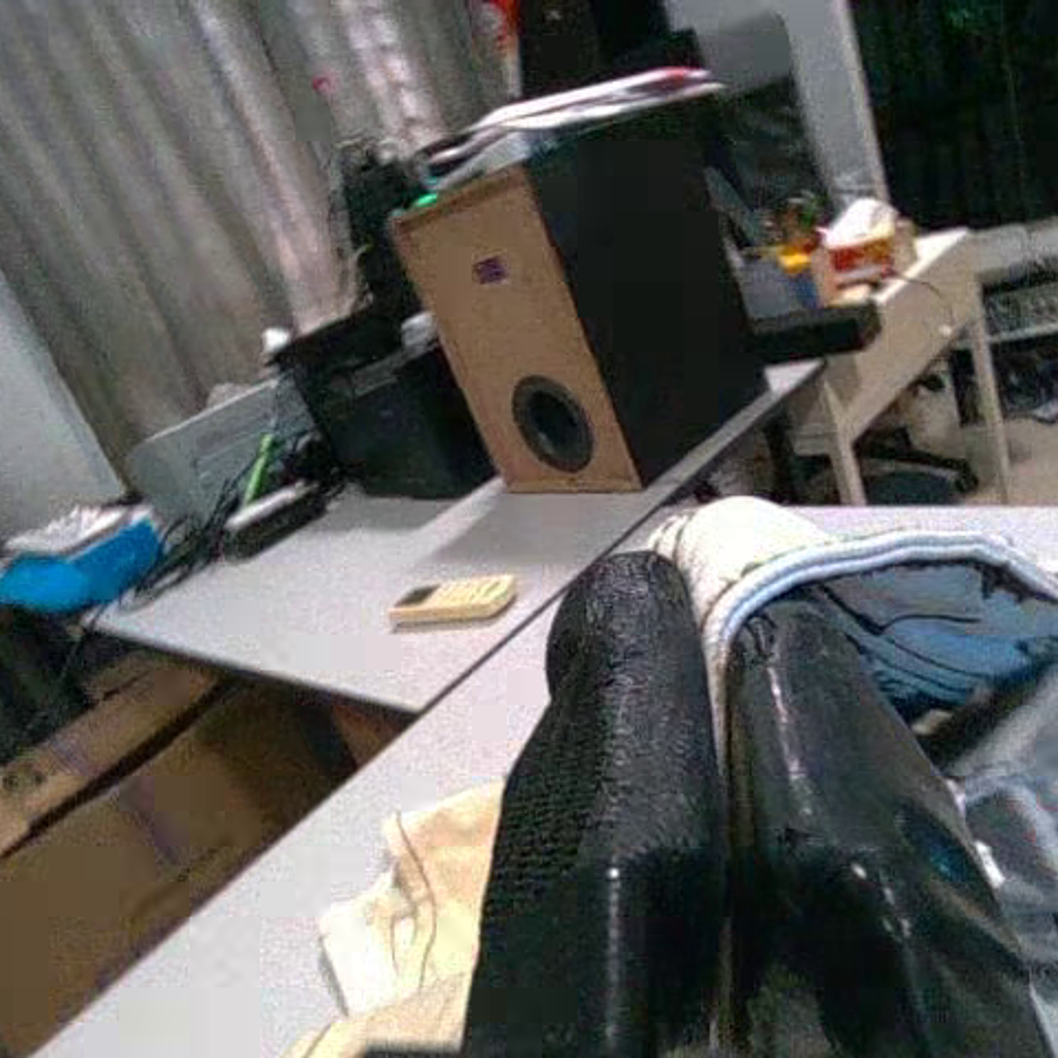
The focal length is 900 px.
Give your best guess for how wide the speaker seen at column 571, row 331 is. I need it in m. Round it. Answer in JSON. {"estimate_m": 0.31}
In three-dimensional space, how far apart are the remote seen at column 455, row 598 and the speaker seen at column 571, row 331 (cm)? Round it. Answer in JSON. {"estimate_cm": 27}
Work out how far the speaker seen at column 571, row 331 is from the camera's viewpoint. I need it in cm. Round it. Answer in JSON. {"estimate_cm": 84}
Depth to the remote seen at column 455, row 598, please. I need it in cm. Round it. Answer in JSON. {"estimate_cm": 78}
